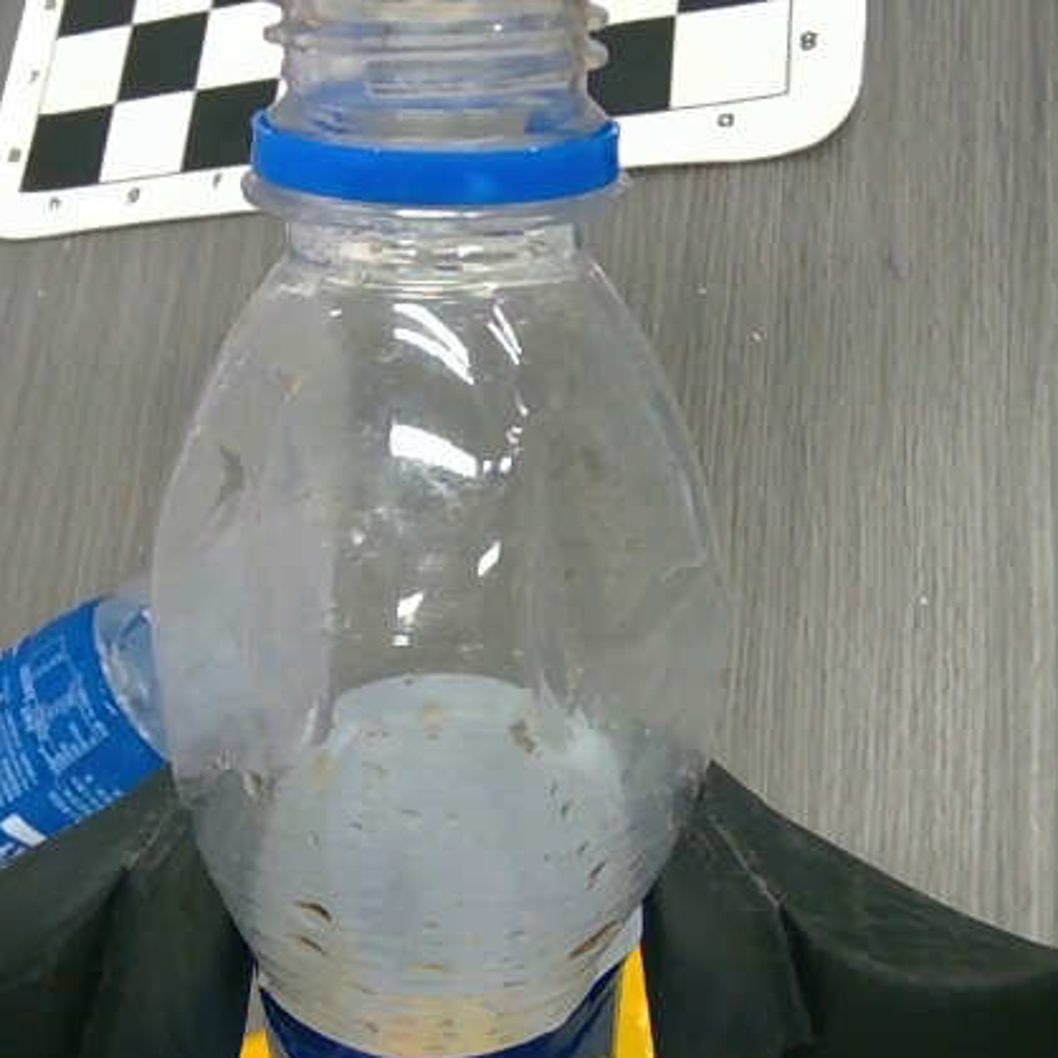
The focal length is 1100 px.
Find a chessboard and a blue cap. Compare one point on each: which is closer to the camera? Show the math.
Chessboard: pixel (137, 89), depth ~ 43.2 cm
Blue cap: pixel (310, 165), depth ~ 8.1 cm
Depths: 8.1 < 43.2
Closer: blue cap
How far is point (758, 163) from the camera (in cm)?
34.0
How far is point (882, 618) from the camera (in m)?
0.296
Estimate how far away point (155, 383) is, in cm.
39.5
